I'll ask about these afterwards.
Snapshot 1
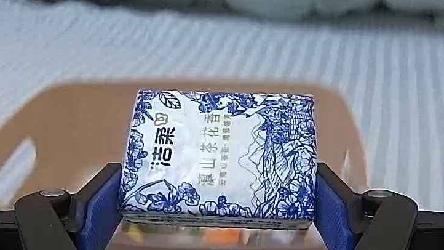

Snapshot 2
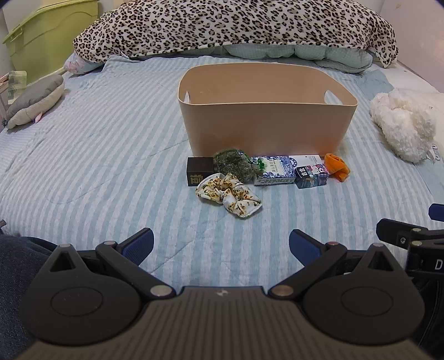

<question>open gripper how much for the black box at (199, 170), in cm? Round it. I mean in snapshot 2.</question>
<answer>4 centimetres.</answer>
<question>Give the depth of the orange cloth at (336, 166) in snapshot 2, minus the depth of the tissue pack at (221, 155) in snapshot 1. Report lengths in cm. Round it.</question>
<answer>17 centimetres.</answer>
